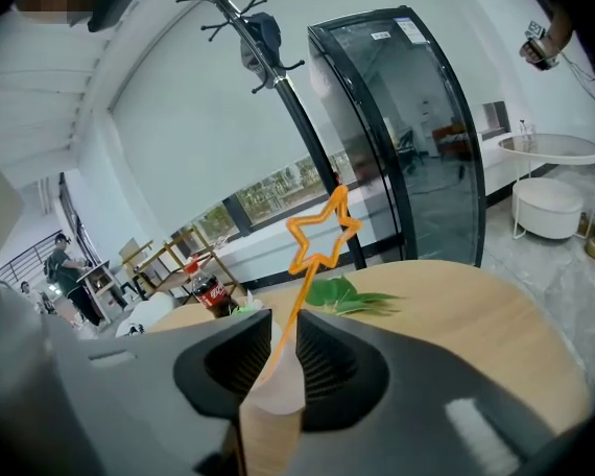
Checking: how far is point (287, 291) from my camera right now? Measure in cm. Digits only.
32.7
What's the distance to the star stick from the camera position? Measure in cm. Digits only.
91.6
